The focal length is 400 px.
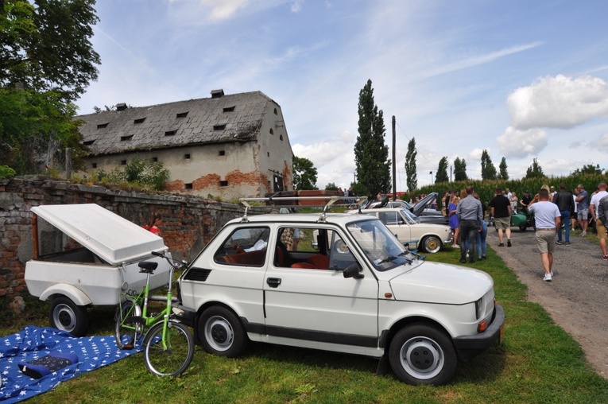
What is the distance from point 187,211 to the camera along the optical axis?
40.8 ft

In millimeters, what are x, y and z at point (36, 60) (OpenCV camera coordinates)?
(-12727, -6761, 18844)

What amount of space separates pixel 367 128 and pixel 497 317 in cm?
3720

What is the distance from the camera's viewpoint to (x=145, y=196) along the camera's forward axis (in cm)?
1062

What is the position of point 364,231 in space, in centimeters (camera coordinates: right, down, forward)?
(72, 35, 474)

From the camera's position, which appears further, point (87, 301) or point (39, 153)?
point (39, 153)

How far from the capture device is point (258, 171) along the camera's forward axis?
83.3ft

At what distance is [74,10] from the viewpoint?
21.4 metres

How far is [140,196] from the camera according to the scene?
10453mm

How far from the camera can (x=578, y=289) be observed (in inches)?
292

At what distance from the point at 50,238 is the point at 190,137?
19.7 m

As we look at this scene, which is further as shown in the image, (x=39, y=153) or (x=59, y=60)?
(x=59, y=60)

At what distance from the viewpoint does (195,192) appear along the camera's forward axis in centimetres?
2653

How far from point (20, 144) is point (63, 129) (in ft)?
10.1

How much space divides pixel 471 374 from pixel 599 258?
8.25 m

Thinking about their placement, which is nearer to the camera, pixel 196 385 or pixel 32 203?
pixel 196 385

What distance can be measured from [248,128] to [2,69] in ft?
42.0

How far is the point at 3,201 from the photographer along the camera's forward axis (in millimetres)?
6945

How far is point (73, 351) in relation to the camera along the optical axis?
5.32 meters

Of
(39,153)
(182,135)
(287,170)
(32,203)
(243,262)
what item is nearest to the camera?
(243,262)

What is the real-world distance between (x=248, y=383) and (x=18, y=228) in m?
5.58

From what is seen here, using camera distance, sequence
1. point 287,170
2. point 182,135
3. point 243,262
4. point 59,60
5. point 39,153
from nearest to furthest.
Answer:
point 243,262 → point 39,153 → point 59,60 → point 182,135 → point 287,170

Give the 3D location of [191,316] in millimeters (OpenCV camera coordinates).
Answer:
(-1427, 1452, 5035)
